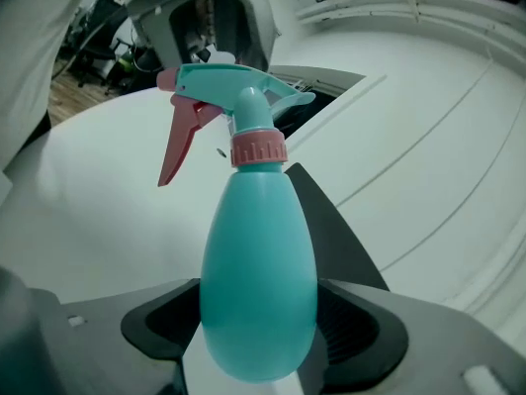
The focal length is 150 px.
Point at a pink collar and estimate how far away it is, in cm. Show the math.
Location: (259, 149)
Edge pixels: (256, 129), (259, 162)
Apparent size = √((259 − 256)² + (162 − 129)²) = 33 px
Physical size ≈ 2.0 cm
Distance = focal length × physical size ÷ apparent size = 150 × 2.0 ÷ 33 = 9.1 cm
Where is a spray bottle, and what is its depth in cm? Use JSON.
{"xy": [259, 285], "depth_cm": 7.0}
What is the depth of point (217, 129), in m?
0.971
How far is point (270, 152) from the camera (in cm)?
8.4
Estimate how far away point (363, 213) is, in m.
0.516
